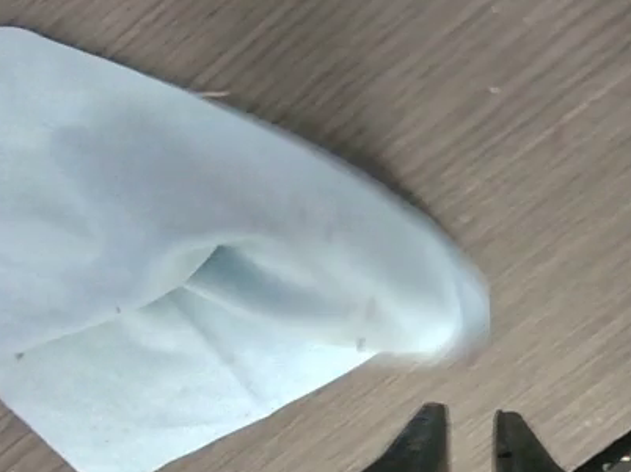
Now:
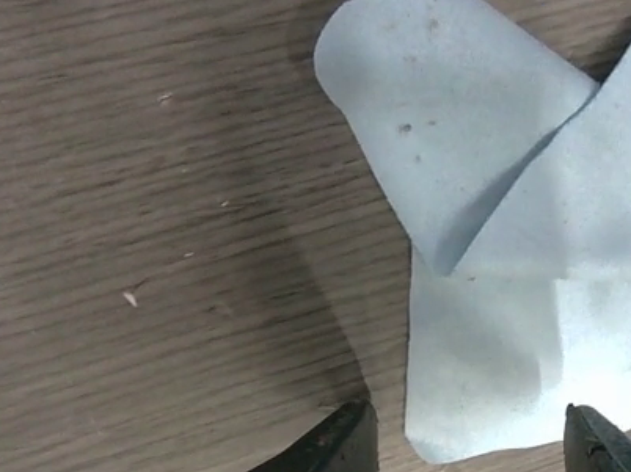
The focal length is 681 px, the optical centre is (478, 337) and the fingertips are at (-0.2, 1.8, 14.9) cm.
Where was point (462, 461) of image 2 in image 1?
out of view
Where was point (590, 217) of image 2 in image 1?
[39, 286]
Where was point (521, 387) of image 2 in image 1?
[143, 411]
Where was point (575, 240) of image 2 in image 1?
[41, 308]
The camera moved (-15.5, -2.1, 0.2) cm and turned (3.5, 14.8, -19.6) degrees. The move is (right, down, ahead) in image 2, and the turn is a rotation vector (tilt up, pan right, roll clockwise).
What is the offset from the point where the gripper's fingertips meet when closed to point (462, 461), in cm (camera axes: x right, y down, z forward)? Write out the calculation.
Same point in image 1: out of view, so can't triangulate
Depth by eye ≈ 16.9 cm
Right of the camera = (x − centre x) × depth / focal length = (462 − 478) × 16.9 / 681 = -0.4 cm
Down from the camera = (y − centre y) × depth / focal length = (461 − 337) × 16.9 / 681 = 3.1 cm
From the fingertips = (right, down, depth) − fingertips = (-0.4, 3.1, 16.9) − (-0.2, 1.8, 14.9) = (-0.2, 1.3, 2.0) cm
Between the fingers? no
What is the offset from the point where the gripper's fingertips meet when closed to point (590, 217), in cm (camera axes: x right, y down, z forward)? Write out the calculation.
Same point in image 1: (39, 286)
Lens distortion: small
Without the rotation = (39, 286) rotated by (-3.5, -14.8, 19.6) degrees = (-207, 109)
Shift in x = -207 − 590 = -797 px
Pixels from centre = -207 − 478 = -685 px
Depth = (focal length × move right − pixels from centre × move ahead) / shift = (681 × (-15.5) − (-685) × 0.2) / (-797) = (-10555.5 − (-137)) / (-797) = -10418.5 / (-797) = 13.1 cm
Right of the camera = (x − centre x) × depth / focal length = (590 − 478) × 13.1 / 681 = 2.2 cm
Down from the camera = (y − centre y) × depth / focal length = (217 − 337) × 13.1 / 681 = -2.3 cm
From the fingertips = (right, down, depth) − fingertips = (2.2, -2.3, 13.1) − (-0.2, 1.8, 14.9) = (2.4, -4.1, -1.8) cm
Between the fingers? no
